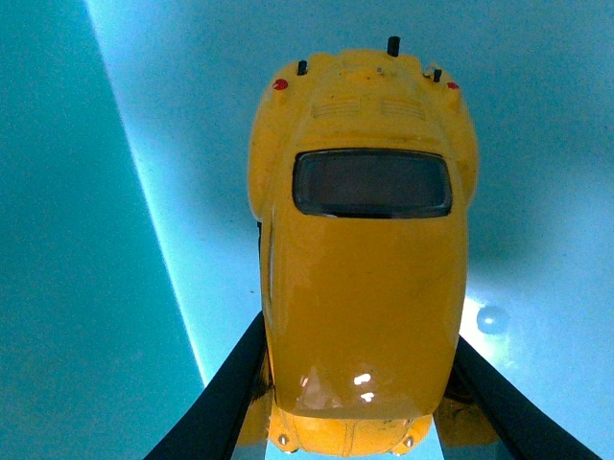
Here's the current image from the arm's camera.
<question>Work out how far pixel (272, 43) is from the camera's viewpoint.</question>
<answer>12cm</answer>
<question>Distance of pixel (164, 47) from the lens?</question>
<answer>12cm</answer>
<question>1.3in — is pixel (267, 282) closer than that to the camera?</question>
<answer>No</answer>
